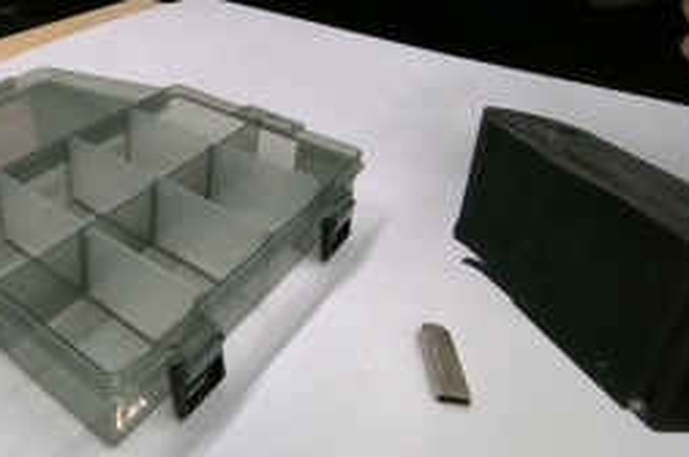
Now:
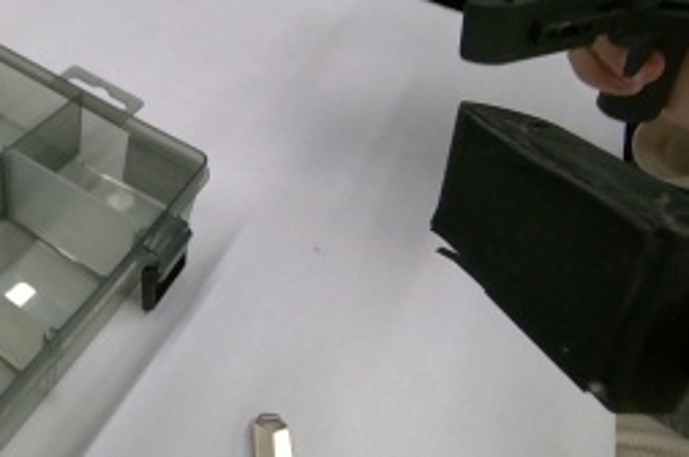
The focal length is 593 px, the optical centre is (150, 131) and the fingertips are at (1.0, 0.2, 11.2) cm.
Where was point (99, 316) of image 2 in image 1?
[290, 252]
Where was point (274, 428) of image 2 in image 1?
[437, 332]
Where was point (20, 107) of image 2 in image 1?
[209, 130]
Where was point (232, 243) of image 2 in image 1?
[383, 227]
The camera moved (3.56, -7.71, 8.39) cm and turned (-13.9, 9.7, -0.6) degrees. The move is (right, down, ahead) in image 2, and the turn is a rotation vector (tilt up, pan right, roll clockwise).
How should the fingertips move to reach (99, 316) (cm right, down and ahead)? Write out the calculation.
Same point in image 1: (290, 252)
Lens distortion: small
With the camera's turn undone = (290, 252) rotated by (13.9, -9.7, 0.6) degrees = (185, 106)
Disparity in y = 106 − 316 = -210 px
Pixels from centre = 106 − 131 = -25 px
Depth = (focal length × move down − pixels from centre × move ahead) / disparity = (593 × (-7.71) − (-25) × 8.39) / (-210) = (-4572.03 − (-209.75)) / (-210) = -4362.28 / (-210) = 20.8 cm
Right of the camera = (x − centre x) × depth / focal length = (99 − 150) × 20.8 / 593 = -1.8 cm
Down from the camera = (y − centre y) × depth / focal length = (316 − 131) × 20.8 / 593 = 6.5 cm
Offset = (right, down, depth) − fingertips = (-1.8, 6.5, 20.8) − (1.0, 0.2, 11.2) = (-2.8, 6.3, 9.6) cm
Between the fingers? no
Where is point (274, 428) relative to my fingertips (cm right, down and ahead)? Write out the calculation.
Same point in image 1: (437, 332)
Lens distortion: small
With the camera's turn undone = (437, 332) rotated by (13.9, -9.7, 0.6) degrees = (310, 176)
Disparity in y = 176 − 428 = -252 px
Pixels from centre = 176 − 131 = 45 px
Depth = (focal length × move down − pixels from centre × move ahead) / disparity = (593 × (-7.71) − 45 × 8.39) / (-252) = (-4572.03 − 377.55) / (-252) = -4949.58 / (-252) = 19.6 cm
Right of the camera = (x − centre x) × depth / focal length = (274 − 150) × 19.6 / 593 = 4.1 cm
Down from the camera = (y − centre y) × depth / focal length = (428 − 131) × 19.6 / 593 = 9.8 cm
Offset = (right, down, depth) − fingertips = (4.1, 9.8, 19.6) − (1.0, 0.2, 11.2) = (3.1, 9.6, 8.4) cm
Between the fingers? no
